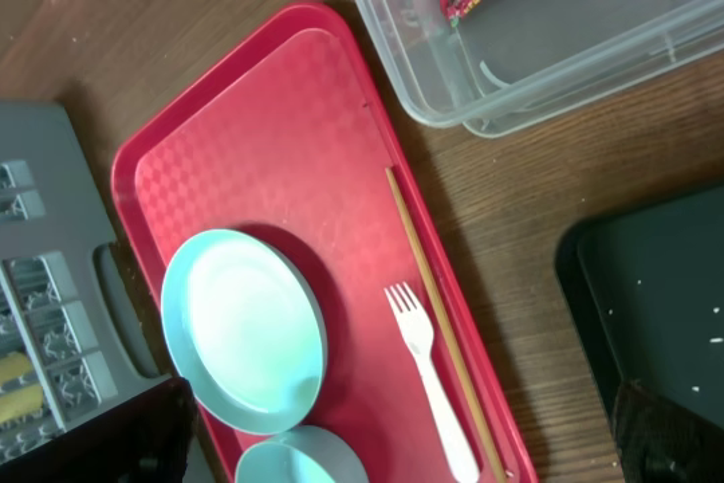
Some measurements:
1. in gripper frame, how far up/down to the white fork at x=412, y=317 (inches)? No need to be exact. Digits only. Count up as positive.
-4
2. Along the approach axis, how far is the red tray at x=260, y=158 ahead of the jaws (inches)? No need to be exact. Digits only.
11
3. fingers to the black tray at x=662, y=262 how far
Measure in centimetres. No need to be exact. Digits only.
21
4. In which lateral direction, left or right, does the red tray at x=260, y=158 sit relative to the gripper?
left
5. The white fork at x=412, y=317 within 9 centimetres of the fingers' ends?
no
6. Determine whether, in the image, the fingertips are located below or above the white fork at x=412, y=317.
below
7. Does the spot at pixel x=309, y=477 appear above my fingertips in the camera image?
no
